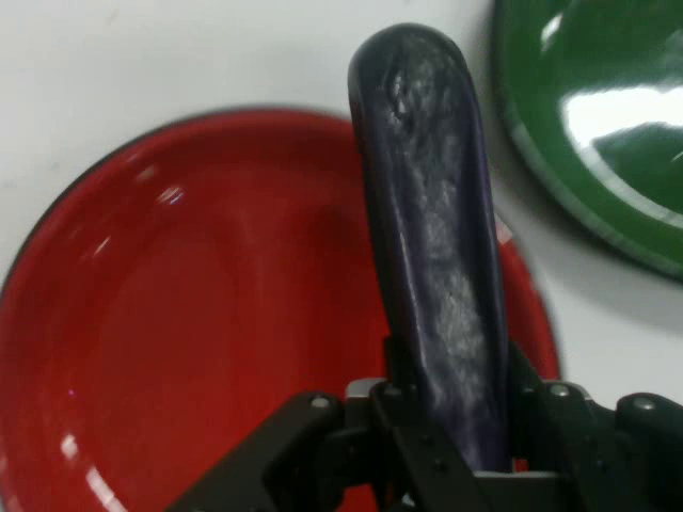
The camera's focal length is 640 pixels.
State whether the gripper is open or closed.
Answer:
The gripper is closed around a long dark purple object.
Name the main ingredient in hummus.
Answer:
Chickpeas.
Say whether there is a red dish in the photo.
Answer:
Yes, there is.
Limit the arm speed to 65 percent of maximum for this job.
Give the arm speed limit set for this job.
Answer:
The arm speed limit is 65 percent of maximum.
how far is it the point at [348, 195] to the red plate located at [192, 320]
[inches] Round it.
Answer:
4 inches
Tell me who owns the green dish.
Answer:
The photo can't show who owns the green dish.
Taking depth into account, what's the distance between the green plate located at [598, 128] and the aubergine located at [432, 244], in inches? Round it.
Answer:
7 inches
